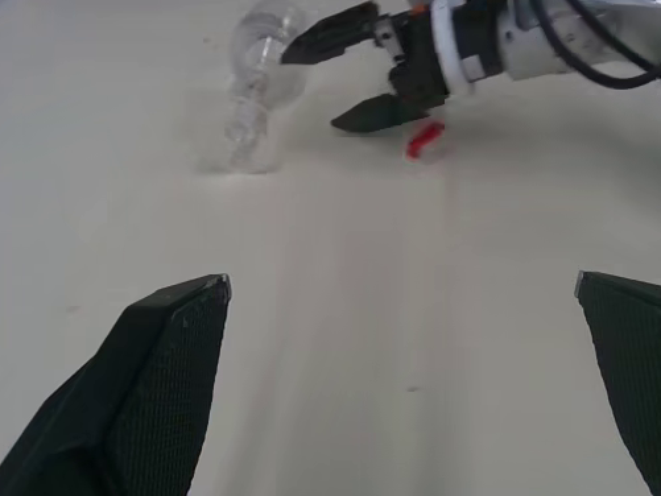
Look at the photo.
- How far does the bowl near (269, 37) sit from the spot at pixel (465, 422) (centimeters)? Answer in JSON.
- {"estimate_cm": 30.7}
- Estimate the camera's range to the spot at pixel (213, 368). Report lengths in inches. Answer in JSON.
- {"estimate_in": 3.7}
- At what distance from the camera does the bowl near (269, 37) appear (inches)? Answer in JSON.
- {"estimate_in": 15.6}
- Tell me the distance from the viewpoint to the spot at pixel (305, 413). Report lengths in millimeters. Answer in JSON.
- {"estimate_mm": 253}
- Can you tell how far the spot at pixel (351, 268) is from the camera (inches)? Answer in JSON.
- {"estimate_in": 12.3}
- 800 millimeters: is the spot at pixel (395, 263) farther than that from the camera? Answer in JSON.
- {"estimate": false}
